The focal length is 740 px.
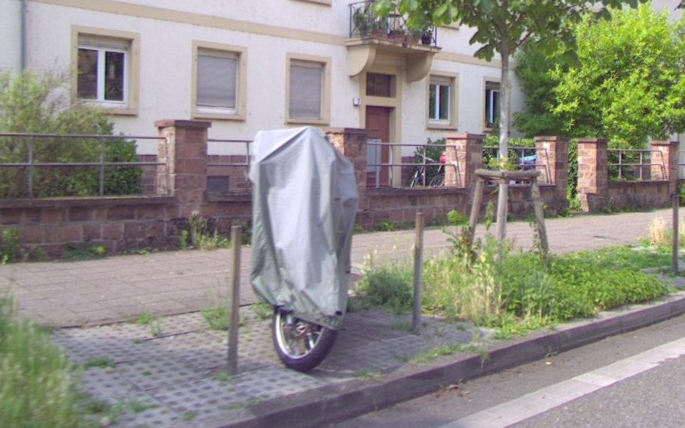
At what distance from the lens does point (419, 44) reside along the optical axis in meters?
19.8

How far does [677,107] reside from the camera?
877 inches

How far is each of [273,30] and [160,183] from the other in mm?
8901

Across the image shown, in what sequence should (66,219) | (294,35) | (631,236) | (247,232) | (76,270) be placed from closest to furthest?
(247,232)
(76,270)
(66,219)
(631,236)
(294,35)

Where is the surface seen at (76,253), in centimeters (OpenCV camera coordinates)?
(-303, 43, 842)

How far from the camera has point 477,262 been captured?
27.6ft

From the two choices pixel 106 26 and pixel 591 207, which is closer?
pixel 106 26

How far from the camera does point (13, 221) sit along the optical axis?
8.06 metres

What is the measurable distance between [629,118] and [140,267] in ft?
58.3

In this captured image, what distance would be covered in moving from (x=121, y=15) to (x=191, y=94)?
227 cm

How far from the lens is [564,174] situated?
15.5m

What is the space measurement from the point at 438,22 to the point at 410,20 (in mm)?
344

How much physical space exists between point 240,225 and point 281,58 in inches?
542

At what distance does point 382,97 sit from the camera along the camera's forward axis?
20.3 metres

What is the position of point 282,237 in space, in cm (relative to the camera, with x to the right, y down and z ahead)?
(-41, 14, 495)

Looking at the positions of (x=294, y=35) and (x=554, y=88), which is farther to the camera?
(x=554, y=88)

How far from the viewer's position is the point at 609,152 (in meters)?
17.8

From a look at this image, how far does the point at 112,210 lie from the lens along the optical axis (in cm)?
884

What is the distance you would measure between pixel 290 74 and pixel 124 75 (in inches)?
172

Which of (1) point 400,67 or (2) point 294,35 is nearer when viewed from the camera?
(2) point 294,35

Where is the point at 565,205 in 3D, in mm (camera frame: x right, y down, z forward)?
(4526, -204, 15441)

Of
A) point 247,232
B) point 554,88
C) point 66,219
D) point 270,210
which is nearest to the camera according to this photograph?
point 247,232

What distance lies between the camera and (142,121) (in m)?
15.5
